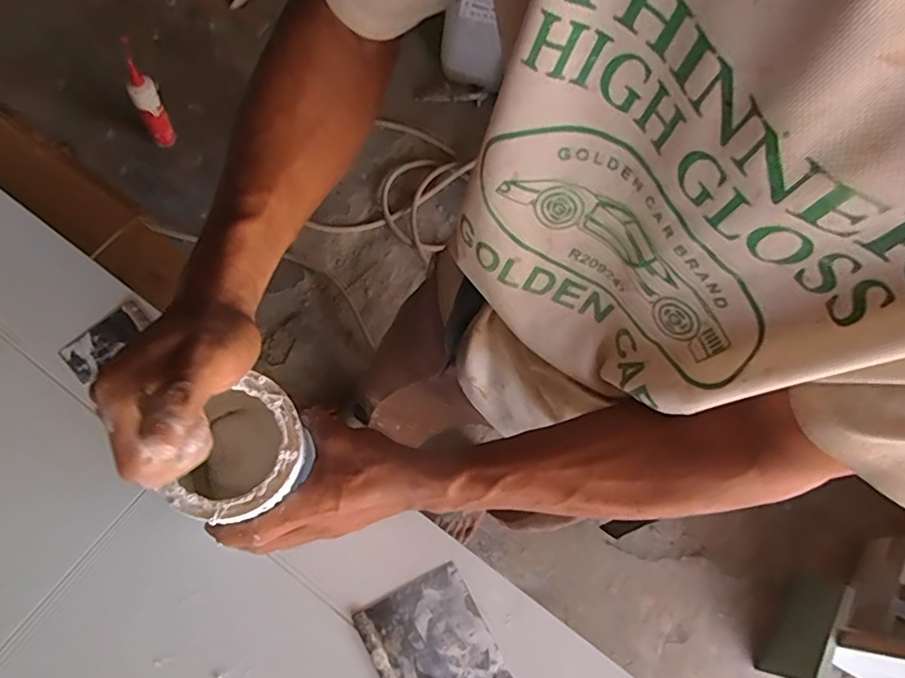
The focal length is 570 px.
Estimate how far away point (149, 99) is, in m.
1.41
